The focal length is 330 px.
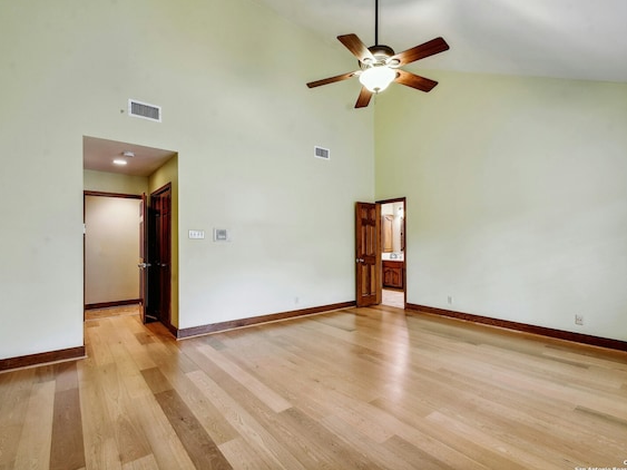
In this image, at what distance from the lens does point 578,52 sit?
361cm

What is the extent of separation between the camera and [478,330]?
4.95 metres

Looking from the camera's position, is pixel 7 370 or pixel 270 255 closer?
pixel 7 370

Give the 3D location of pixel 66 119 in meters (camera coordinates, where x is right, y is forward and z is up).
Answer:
(-2.84, 3.76, 1.32)

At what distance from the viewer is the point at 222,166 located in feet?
16.1

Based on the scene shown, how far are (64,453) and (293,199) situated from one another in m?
4.33

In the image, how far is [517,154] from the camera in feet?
16.0

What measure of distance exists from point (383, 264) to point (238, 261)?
530 cm

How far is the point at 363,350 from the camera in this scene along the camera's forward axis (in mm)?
4067

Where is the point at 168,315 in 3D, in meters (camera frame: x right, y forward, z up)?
(-2.19, 4.94, -1.22)

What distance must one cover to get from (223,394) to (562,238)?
4.68 metres

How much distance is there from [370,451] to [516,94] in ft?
16.9

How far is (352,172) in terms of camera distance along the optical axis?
21.8 feet

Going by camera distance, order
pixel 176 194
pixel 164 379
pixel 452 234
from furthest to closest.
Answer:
pixel 452 234
pixel 176 194
pixel 164 379

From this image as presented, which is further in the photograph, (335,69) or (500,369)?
(335,69)

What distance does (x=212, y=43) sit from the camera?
189 inches

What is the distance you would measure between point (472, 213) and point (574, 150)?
1560 mm

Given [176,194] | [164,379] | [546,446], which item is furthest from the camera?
[176,194]

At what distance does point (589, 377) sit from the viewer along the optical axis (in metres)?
3.25

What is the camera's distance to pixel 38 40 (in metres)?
3.60

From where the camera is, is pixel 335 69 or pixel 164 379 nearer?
pixel 164 379

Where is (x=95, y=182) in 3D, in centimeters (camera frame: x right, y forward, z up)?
(-395, 592, 96)

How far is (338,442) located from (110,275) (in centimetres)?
624
